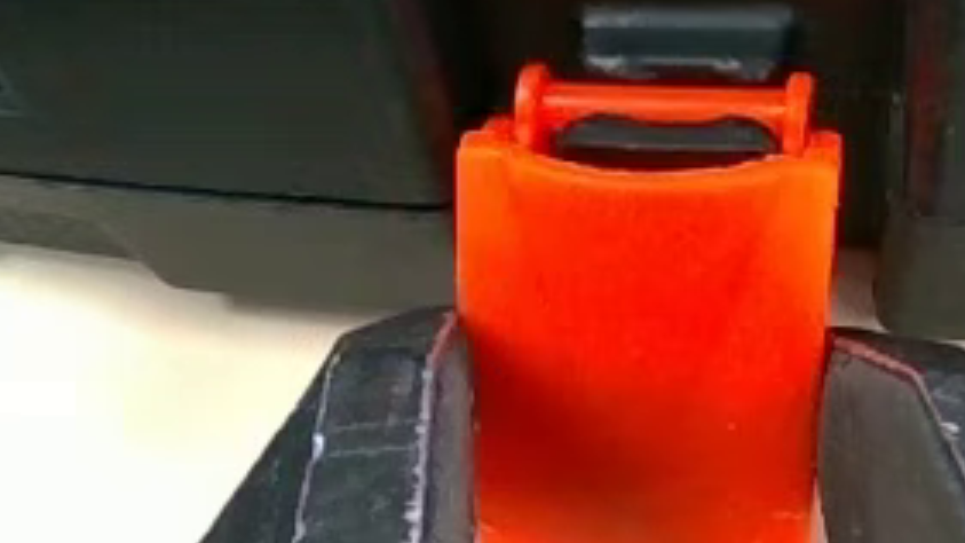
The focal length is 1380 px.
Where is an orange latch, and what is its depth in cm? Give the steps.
Position in the image: (643, 307)
Edge pixels: (462, 319), (826, 333)
Size in pixels = sqrt((826 - 462)**2 + (333 - 319)**2) = 364 px
True size ~ 2.7 cm
Distance from the camera = focal length * true size / size in pixels = 1380 * 2.7 / 364 = 10.2 cm
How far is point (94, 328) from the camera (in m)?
0.157
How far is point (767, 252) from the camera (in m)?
0.099
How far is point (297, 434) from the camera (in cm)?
8.1
